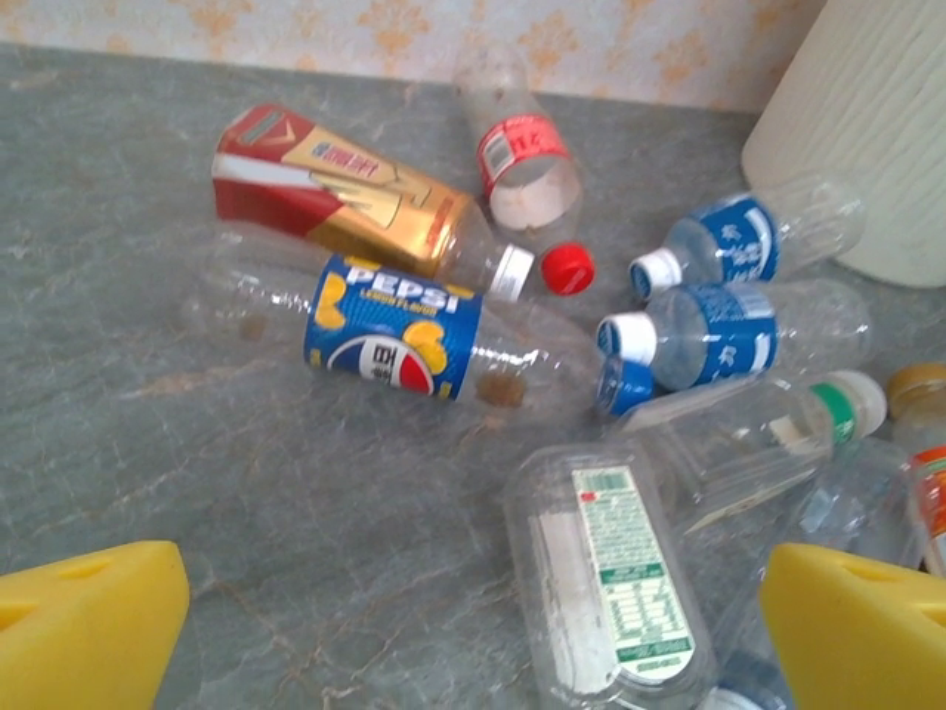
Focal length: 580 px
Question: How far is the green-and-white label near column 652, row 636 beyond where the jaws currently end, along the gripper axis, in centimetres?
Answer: 7.1 centimetres

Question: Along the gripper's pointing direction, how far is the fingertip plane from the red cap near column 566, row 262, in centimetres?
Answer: 26.0 centimetres

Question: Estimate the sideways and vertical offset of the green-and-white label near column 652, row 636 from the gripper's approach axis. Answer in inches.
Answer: Right 2.5 inches and down 4.1 inches

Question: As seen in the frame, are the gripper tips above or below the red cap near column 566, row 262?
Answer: Below

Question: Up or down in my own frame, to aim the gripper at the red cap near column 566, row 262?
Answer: Down

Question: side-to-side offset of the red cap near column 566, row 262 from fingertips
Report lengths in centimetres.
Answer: Right 5.4 centimetres

